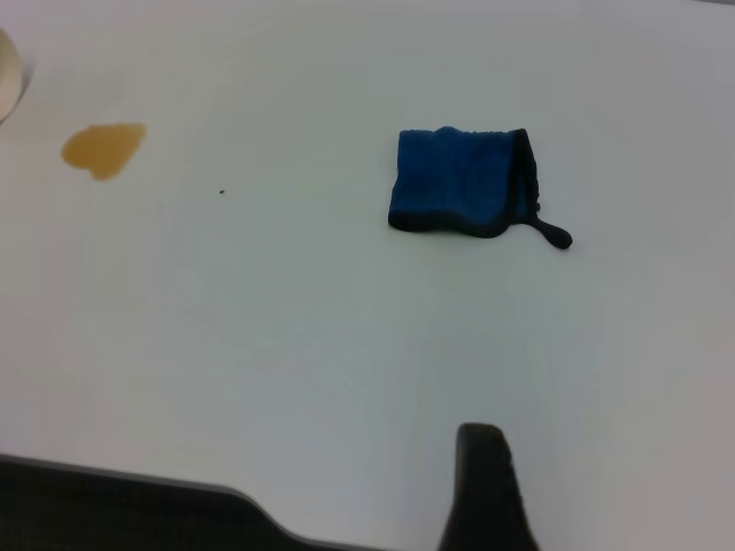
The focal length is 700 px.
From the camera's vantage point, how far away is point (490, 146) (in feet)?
1.996

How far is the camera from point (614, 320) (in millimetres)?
533

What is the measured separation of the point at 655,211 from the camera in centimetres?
58.9

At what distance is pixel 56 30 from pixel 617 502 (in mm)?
660

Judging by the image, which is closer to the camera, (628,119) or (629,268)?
(629,268)

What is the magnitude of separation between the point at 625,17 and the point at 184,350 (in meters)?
0.554

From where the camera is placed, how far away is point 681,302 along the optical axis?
0.543 meters

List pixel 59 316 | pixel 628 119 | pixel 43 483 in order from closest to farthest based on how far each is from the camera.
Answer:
pixel 43 483 → pixel 59 316 → pixel 628 119

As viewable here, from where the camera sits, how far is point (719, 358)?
51.7 cm

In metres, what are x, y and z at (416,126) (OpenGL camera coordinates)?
(0.050, 0.142, -0.639)

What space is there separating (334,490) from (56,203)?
336mm

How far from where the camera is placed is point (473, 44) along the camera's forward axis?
0.699 meters

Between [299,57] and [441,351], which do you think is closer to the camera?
[441,351]

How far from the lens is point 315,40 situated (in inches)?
27.52

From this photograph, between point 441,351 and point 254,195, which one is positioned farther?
point 254,195

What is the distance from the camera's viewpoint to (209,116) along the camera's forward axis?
642 mm

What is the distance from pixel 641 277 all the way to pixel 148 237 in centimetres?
39.5

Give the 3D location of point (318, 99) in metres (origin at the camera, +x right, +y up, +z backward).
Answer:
(-0.040, 0.171, -0.656)

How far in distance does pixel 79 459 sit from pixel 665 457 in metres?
0.395

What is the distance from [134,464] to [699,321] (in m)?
0.423

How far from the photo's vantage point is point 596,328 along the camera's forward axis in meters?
0.529

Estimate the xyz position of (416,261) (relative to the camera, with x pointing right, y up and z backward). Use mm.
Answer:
(44, 16, -560)

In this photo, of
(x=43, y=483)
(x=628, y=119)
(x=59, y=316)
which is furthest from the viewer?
(x=628, y=119)
